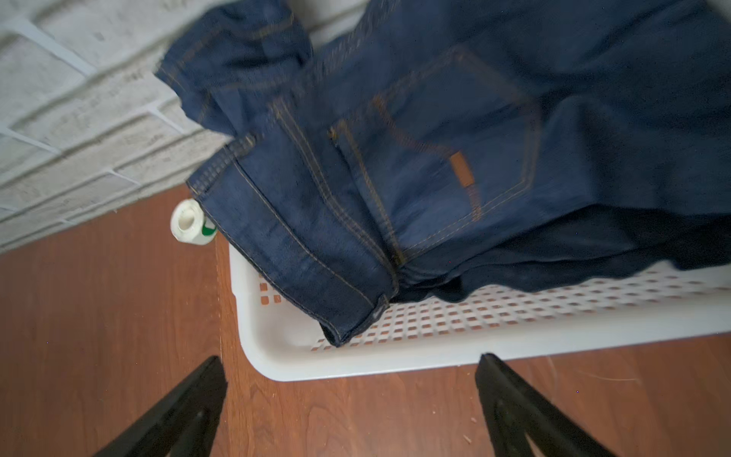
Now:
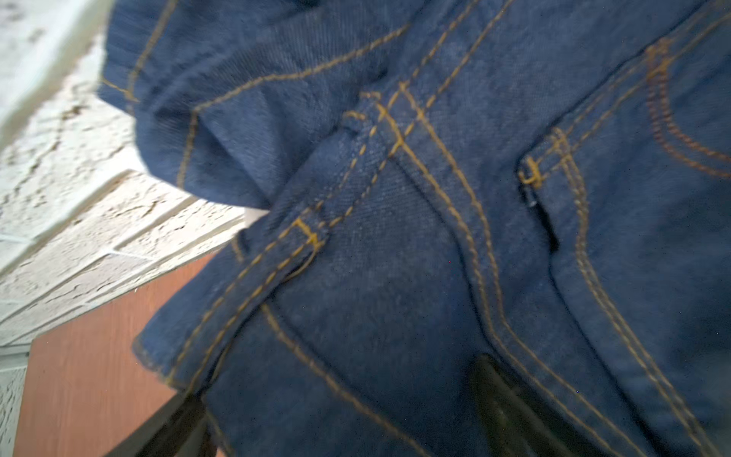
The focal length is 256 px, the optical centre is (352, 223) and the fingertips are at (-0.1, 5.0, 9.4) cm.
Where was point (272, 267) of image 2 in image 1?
[237, 152]
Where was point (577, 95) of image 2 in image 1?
[349, 108]
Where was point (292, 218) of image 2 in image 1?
[247, 138]
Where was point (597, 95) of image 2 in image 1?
[356, 110]
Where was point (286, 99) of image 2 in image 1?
[247, 94]
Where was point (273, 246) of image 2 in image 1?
[238, 145]
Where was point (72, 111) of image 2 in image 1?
[132, 77]
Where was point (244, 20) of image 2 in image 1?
[234, 60]
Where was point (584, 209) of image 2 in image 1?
[357, 151]
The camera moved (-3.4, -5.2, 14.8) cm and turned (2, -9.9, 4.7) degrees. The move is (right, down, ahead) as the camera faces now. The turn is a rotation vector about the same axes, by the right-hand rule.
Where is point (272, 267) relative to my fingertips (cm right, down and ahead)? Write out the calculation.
In image 1: (237, 152)
Lens distortion: small, but non-square pixels can throw off triangulation
Depth ≈ 7.5 cm
Right of the camera = (x − centre x) × depth / focal length = (272 − 352) × 7.5 / 256 = -2.3 cm
Down from the camera = (y − centre y) × depth / focal length = (267 − 223) × 7.5 / 256 = 1.3 cm
Offset = (right, down, depth) − fingertips = (-2.3, 1.3, 7.5) − (-0.1, 5.0, 9.4) = (-2.2, -3.7, -1.9) cm
Between the fingers? no
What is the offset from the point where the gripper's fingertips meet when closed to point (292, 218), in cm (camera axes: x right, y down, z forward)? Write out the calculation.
In image 1: (247, 138)
Lens distortion: small, but non-square pixels can throw off triangulation
Depth ≈ 7.7 cm
Right of the camera = (x − centre x) × depth / focal length = (292 − 352) × 7.7 / 256 = -1.8 cm
Down from the camera = (y − centre y) × depth / focal length = (218 − 223) × 7.7 / 256 = -0.2 cm
Offset = (right, down, depth) − fingertips = (-1.8, -0.2, 7.7) − (-0.1, 5.0, 9.4) = (-1.7, -5.2, -1.7) cm
Between the fingers? no
